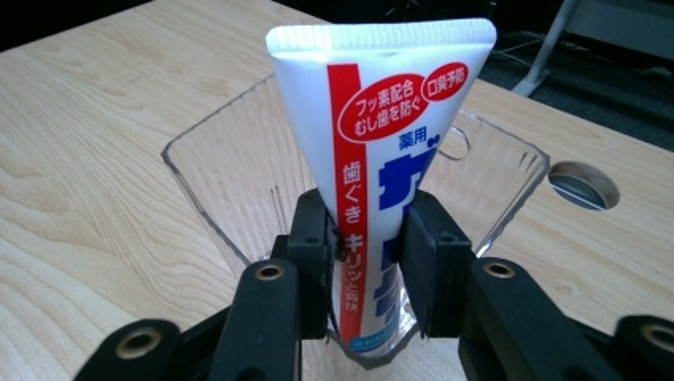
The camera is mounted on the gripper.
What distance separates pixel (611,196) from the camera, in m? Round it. 0.26 m or so.
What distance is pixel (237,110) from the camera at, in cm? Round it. 15 cm from the camera.
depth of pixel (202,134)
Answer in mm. Pixel (202,134) sits about 138 mm away.
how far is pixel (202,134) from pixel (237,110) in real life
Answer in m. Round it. approx 0.02 m
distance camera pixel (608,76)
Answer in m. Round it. Depth: 1.57 m.
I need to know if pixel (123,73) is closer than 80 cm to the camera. Yes
